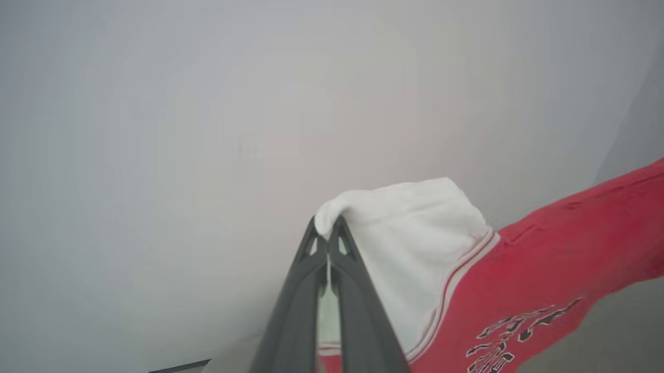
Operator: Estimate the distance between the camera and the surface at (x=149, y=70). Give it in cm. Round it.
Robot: 30 cm.
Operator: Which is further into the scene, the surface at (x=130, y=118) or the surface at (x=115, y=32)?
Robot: The surface at (x=130, y=118).
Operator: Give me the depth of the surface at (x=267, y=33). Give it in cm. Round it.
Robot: 30 cm.
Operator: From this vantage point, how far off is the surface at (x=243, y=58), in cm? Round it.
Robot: 31 cm.
